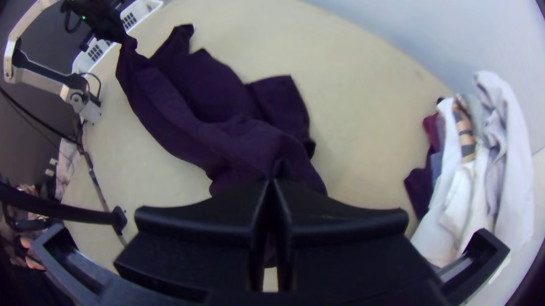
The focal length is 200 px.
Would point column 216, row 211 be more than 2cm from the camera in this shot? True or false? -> True.
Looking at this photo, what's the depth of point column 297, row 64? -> 0.392m.
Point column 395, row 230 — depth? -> 0.037m.
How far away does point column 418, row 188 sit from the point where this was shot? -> 0.254m.
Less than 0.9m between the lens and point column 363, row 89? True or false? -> True.
